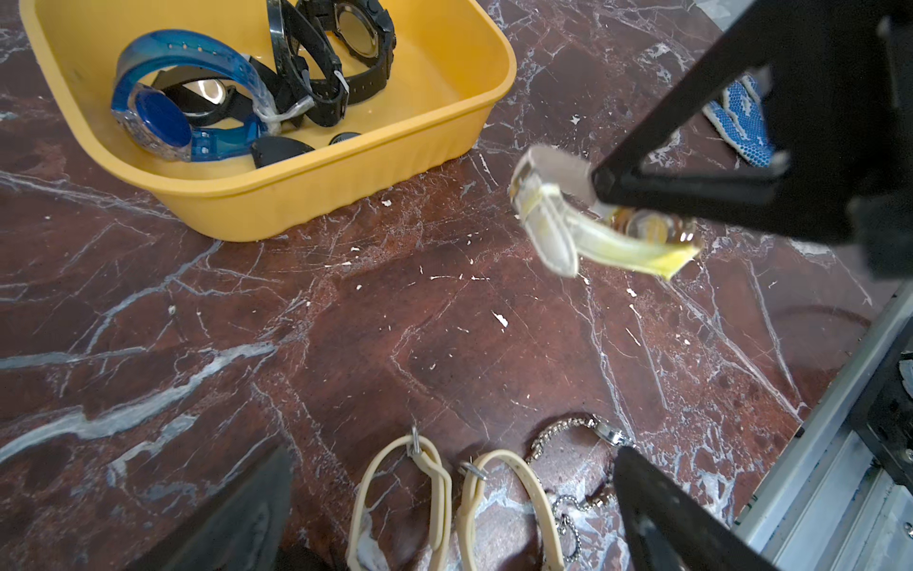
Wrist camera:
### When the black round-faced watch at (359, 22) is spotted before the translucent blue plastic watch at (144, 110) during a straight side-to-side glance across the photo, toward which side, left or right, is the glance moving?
left

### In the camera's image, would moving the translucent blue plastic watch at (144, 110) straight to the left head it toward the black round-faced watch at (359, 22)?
no

